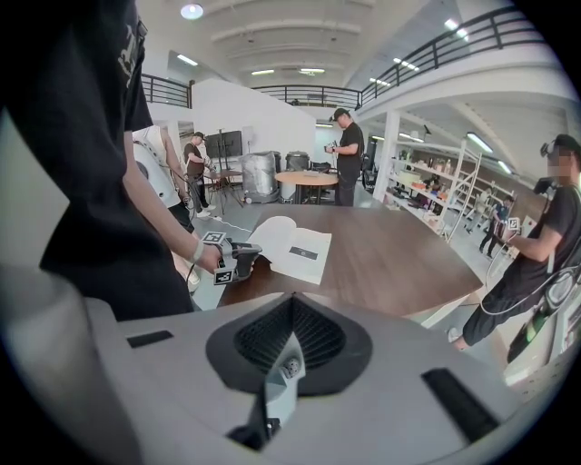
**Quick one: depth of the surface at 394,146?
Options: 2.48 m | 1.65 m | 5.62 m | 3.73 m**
2.48 m

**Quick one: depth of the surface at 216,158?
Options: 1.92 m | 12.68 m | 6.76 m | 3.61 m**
3.61 m

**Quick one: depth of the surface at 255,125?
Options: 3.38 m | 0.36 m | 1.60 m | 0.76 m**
3.38 m

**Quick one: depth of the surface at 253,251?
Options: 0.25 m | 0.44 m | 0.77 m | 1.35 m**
0.44 m

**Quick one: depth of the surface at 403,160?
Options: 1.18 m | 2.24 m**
2.24 m

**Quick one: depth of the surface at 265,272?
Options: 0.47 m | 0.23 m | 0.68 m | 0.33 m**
0.47 m

